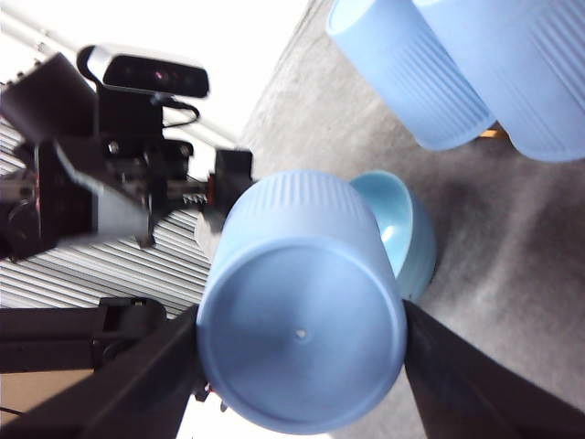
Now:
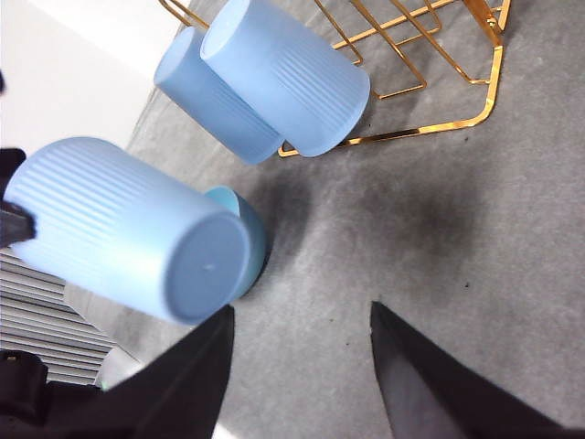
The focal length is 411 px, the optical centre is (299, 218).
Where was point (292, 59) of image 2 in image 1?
[573, 12]
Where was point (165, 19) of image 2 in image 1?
out of view
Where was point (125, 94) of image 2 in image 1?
[271, 25]
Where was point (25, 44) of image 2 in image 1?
out of view
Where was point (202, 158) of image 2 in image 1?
[352, 115]
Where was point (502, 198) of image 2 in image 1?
out of view
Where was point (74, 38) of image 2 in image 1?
out of view
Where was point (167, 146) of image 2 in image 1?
[311, 93]
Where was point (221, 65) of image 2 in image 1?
[446, 16]
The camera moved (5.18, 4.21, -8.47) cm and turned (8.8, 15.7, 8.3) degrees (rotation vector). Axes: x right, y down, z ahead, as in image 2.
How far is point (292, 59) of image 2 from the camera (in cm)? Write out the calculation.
Match in image 1: (573, 12)
Lens distortion: small
Corrected for the turn = (573, 12) rotated by (-8.8, -15.7, -8.3) degrees = (400, 81)
Parallax in x = 400 - 292 = 108 px
Pixels from centre = 400 - 299 = 101 px
Depth = (focal length * move right - pixels from centre * move ahead) / parallax = (411 * 5.18 - 101 * (-8.47)) / 108 = (2128.98 - (-855.47)) / 108 = 2984.45 / 108 = 27.6 cm
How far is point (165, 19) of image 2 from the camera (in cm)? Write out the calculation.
Match in image 1: out of view, so can't triangulate
Depth: about 93.9 cm
